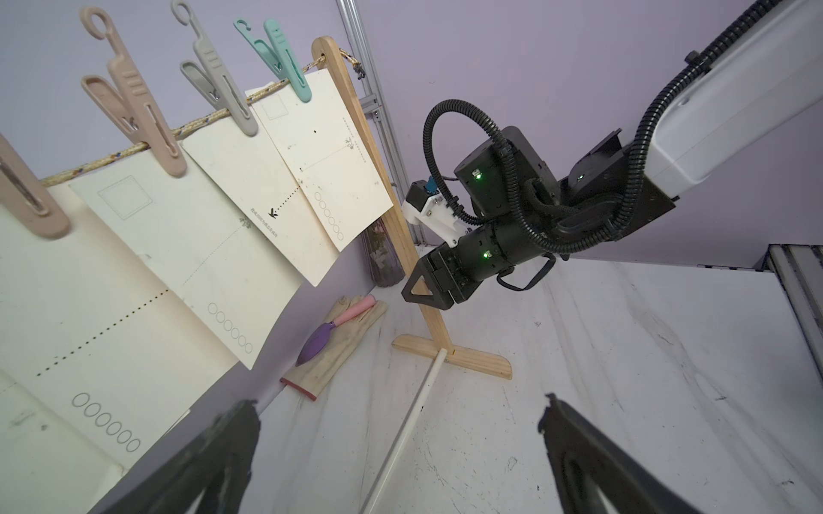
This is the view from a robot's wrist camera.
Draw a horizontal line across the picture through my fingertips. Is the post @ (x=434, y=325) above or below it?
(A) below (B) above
B
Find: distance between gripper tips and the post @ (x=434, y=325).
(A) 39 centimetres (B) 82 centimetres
A
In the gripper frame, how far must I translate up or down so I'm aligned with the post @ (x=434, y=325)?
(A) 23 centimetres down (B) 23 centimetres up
A
